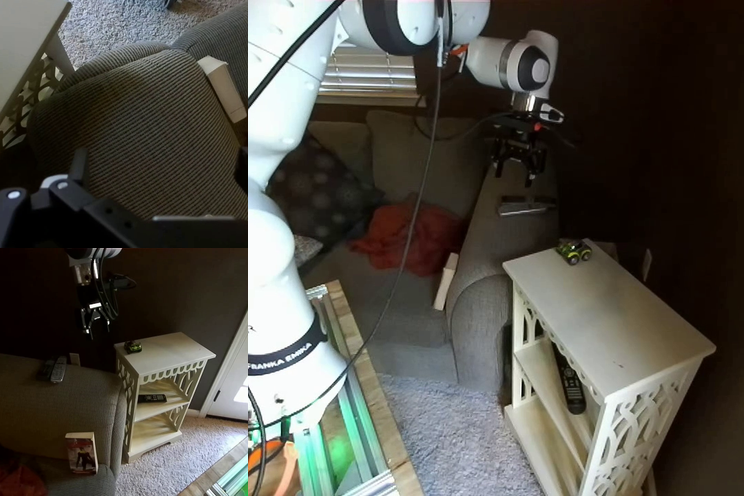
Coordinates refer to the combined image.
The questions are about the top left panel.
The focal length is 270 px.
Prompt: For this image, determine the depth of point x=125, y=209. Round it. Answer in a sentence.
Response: In this image, the depth of point x=125, y=209 is roughly 9 cm.

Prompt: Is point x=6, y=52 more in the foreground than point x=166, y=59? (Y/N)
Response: Y

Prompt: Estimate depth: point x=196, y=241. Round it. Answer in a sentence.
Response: Measured from the camera, point x=196, y=241 is 9 cm away.

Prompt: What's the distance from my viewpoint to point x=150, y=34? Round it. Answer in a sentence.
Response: The z-distance from the camera to point x=150, y=34 is 105 cm.

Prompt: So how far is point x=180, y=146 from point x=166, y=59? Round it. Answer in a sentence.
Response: distance from point x=180, y=146 to point x=166, y=59 is roughly 14 cm

